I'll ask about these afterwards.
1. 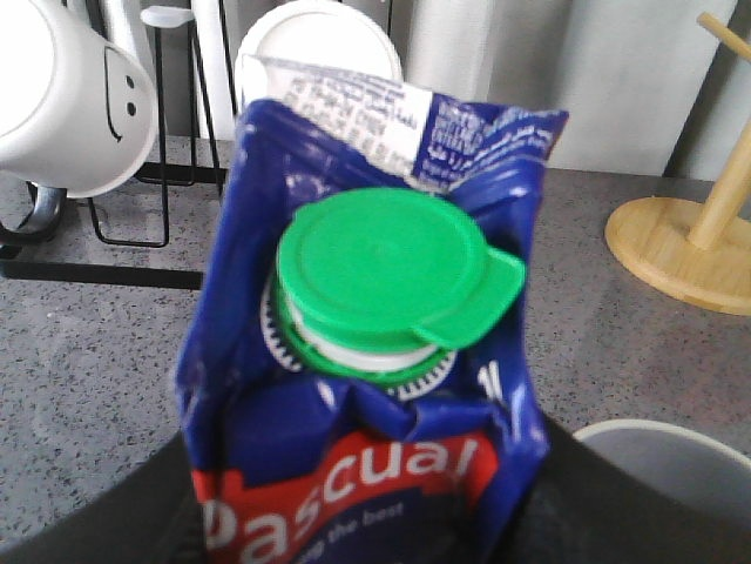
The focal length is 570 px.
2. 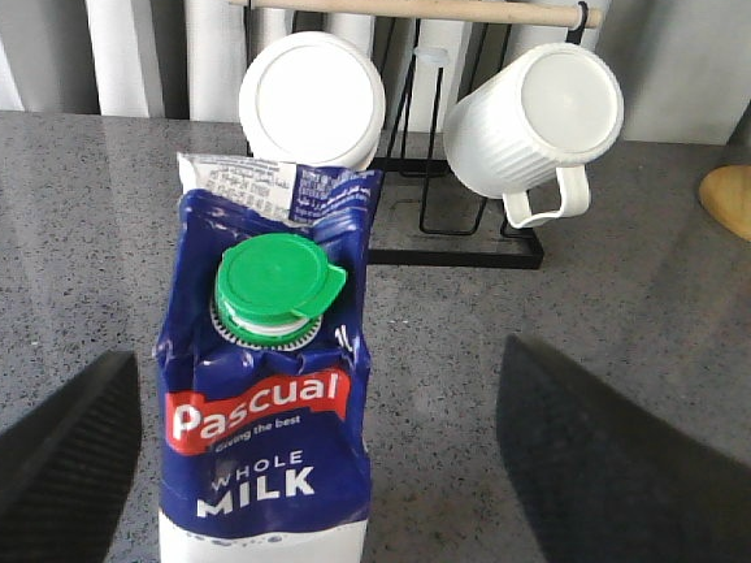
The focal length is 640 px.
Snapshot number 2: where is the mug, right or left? Right
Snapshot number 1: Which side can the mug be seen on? Left
